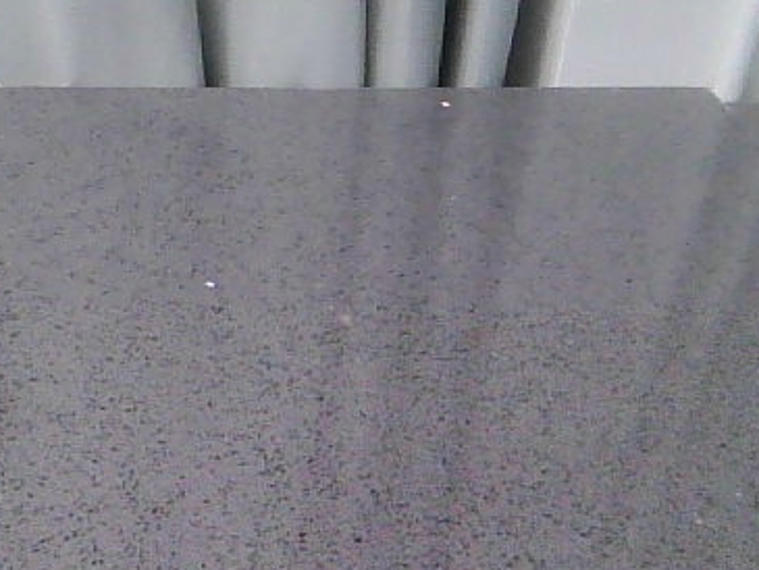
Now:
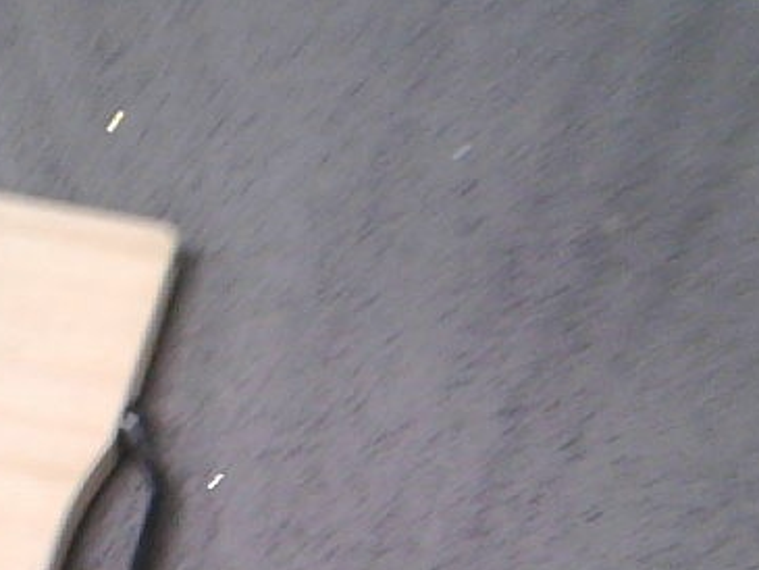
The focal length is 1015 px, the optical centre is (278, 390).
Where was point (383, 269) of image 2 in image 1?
[148, 377]
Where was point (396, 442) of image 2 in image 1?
[170, 511]
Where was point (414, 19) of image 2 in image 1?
[162, 195]
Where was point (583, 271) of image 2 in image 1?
[328, 354]
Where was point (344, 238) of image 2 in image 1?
[110, 359]
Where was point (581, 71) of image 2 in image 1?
[309, 214]
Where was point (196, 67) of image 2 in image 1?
out of view
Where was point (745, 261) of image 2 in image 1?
[465, 328]
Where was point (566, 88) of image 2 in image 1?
[298, 226]
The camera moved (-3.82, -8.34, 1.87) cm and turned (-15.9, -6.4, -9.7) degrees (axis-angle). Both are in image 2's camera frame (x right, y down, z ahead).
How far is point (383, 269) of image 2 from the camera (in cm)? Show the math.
Same point in image 1: (148, 377)
Lens distortion: small
Without the rotation = (148, 377) rotated by (15.9, 6.4, 9.7) degrees = (288, 76)
Parallax in y = 76 - 269 = -193 px
Pixels from centre = 76 - 390 = -314 px
Depth = (focal length * move down - pixels from centre * move ahead) / parallax = (1015 * (-8.34) - (-314) * 1.87) / (-193) = (-8465.1 - (-587.18)) / (-193) = -7877.92 / (-193) = 40.8 cm
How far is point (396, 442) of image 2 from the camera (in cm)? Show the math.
Same point in image 1: (170, 511)
Lens distortion: small
Without the rotation = (170, 511) rotated by (15.9, 6.4, 9.7) degrees = (289, 218)
Parallax in y = 218 - 442 = -224 px
Pixels from centre = 218 - 390 = -172 px
Depth = (focal length * move down - pixels from centre * move ahead) / parallax = (1015 * (-8.34) - (-172) * 1.87) / (-224) = (-8465.1 - (-321.64)) / (-224) = -8143.46 / (-224) = 36.4 cm
